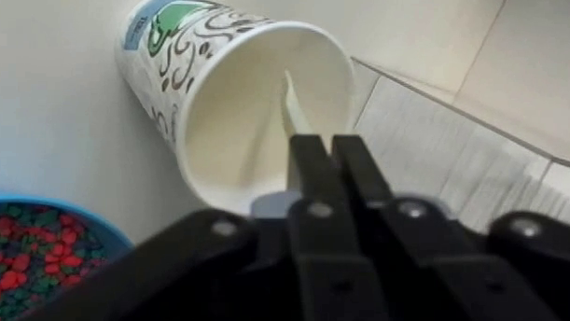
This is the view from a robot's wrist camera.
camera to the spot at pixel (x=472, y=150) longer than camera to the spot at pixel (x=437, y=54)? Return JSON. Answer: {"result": false}
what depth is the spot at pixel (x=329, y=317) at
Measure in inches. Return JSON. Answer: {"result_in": 3.7}
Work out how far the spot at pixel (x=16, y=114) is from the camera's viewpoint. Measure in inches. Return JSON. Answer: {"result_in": 13.3}
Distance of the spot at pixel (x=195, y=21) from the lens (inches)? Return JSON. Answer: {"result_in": 11.5}
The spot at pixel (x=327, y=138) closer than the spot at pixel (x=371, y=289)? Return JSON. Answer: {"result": false}
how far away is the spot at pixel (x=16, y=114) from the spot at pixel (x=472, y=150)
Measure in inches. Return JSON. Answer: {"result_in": 9.6}
